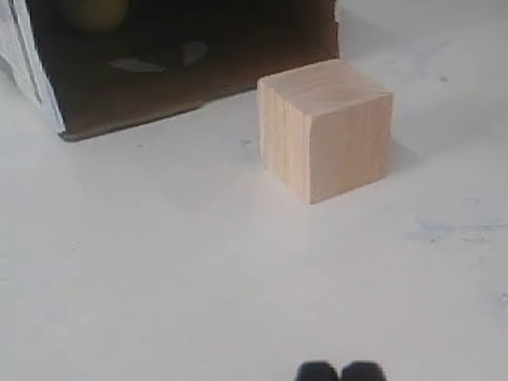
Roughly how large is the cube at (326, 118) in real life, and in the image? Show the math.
Actual size ≈ 8.9 cm
Edges: (324, 62), (329, 198)
Size in the image = sqrt((329 - 324)^2 + (198 - 62)^2) = 136 px
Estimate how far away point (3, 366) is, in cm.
33.3
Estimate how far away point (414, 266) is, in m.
0.396
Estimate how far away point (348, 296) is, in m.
0.375
